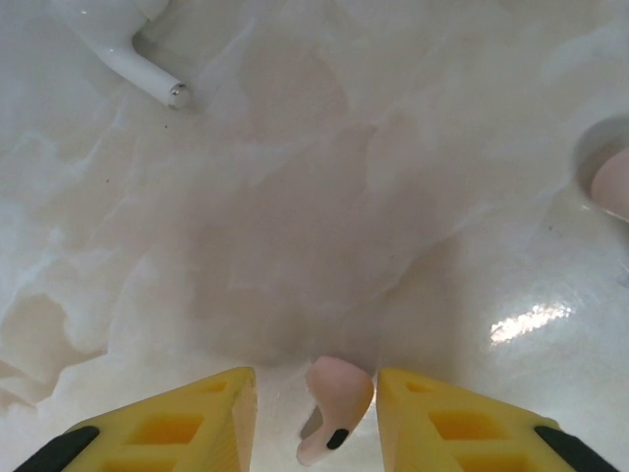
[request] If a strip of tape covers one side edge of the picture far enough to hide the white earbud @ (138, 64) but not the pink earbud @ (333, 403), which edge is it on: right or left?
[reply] Left
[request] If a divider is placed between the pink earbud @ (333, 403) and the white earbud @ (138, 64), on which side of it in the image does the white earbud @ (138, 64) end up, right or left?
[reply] Left
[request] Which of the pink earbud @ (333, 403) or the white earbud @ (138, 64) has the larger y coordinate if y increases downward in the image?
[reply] The pink earbud
